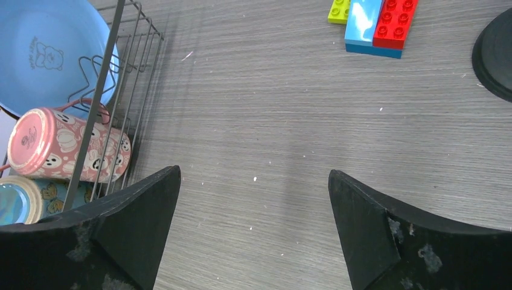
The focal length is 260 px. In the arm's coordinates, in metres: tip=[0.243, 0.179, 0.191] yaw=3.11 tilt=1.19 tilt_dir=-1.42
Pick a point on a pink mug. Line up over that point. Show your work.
Pink mug: at (47, 135)
Where the gripper would land: (317, 197)
Offset right in the picture: about -0.282 m
Offset up in the picture: about 0.067 m
Picture right, in the arm's axes = (cos(yaw), sin(yaw)) = (cos(3.11), sin(3.11)) = (-1.000, 0.032)
Picture up, in the arm's axes = (-sin(yaw), cos(yaw)) = (-0.032, -1.000)
Move = offset right * picture right + offset up * picture up = -0.282 * (-1.000, 0.032) + 0.067 * (-0.032, -1.000) = (0.280, -0.076) m
Goal = tip + move = (0.243, 0.179) + (0.280, -0.076) = (0.523, 0.103) m
Length of the move = sqrt(0.280^2 + (-0.076)^2) = 0.290 m
Lined up to begin with (within 0.02 m)? 0.290 >= 0.02, so no
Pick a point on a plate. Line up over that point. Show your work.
Plate: at (54, 30)
Where the gripper would land: (317, 197)
Offset right in the picture: about -0.334 m
Offset up in the picture: about 0.233 m
Picture right, in the arm's axes = (cos(yaw), sin(yaw)) = (cos(3.11), sin(3.11)) = (-1.000, 0.032)
Picture up, in the arm's axes = (-sin(yaw), cos(yaw)) = (-0.032, -1.000)
Move = offset right * picture right + offset up * picture up = -0.334 * (-1.000, 0.032) + 0.233 * (-0.032, -1.000) = (0.327, -0.244) m
Goal = tip + move = (0.243, 0.179) + (0.327, -0.244) = (0.570, -0.065) m
Length of the move = sqrt(0.327^2 + (-0.244)^2) = 0.408 m
Lined up to begin with (within 0.02 m)? 0.408 >= 0.02, so no
